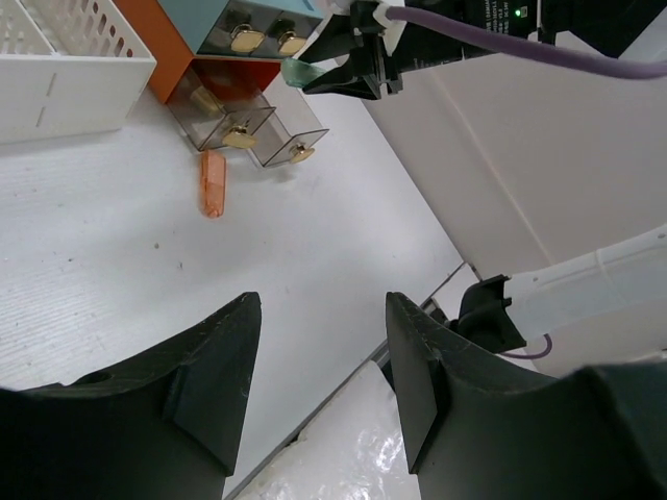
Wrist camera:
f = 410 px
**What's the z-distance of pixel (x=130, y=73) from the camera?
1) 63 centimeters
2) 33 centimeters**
2

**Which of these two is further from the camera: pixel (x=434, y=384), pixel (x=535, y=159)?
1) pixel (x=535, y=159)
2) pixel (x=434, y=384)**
1

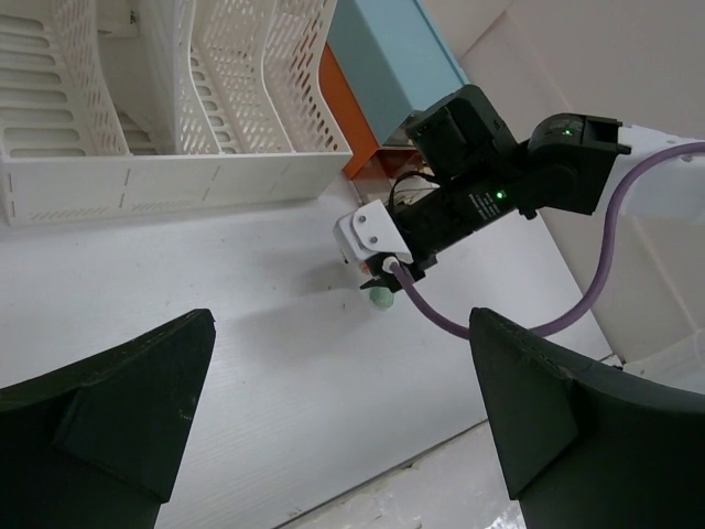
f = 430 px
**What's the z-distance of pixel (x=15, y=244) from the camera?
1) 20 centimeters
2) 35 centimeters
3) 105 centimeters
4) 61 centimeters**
2

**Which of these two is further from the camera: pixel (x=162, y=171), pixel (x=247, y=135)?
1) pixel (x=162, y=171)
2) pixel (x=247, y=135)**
2

